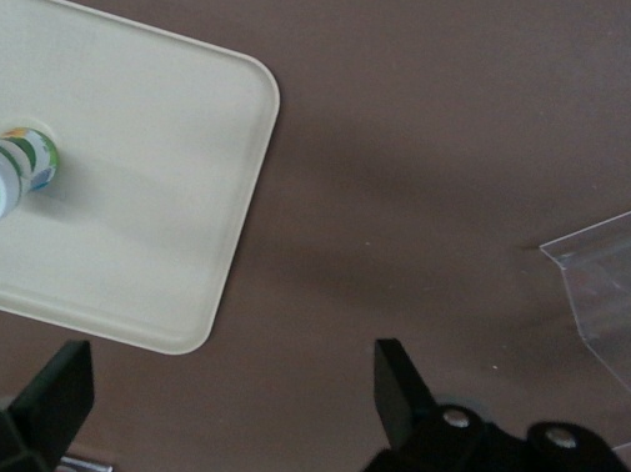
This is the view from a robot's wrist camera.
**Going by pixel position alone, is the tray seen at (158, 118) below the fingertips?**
no

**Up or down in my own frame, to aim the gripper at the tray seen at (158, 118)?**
up

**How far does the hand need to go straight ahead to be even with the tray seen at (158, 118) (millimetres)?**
234

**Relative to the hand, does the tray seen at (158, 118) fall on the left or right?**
left

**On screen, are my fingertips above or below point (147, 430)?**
above

